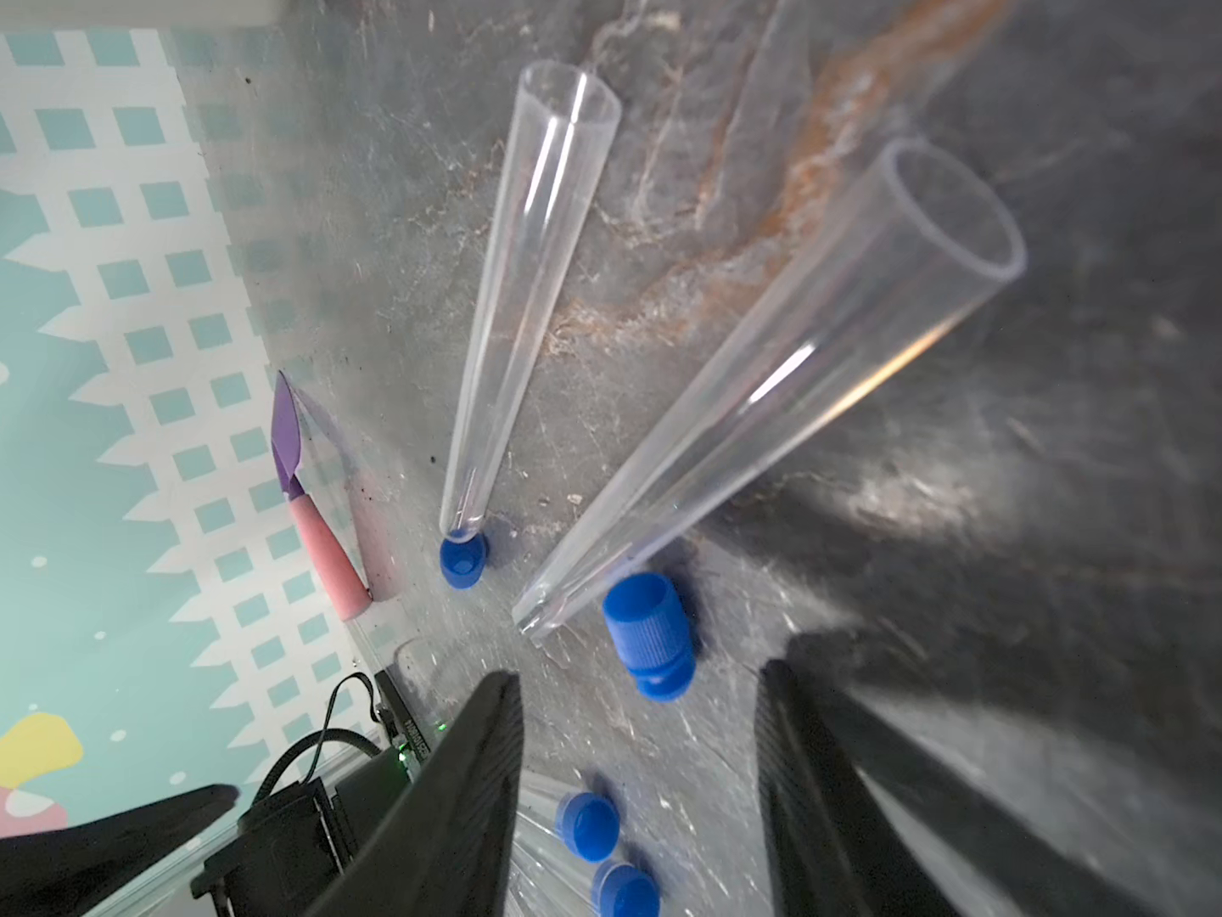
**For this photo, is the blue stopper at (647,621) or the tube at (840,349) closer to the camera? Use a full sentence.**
When the blue stopper at (647,621) and the tube at (840,349) are compared by distance to the camera, the closer is the tube.

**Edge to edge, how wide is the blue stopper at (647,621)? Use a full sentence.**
In reality, the blue stopper at (647,621) is 1.4 cm wide.

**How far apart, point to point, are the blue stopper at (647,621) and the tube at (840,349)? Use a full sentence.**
The Euclidean distance from the blue stopper at (647,621) to the tube at (840,349) measures 6.0 cm.

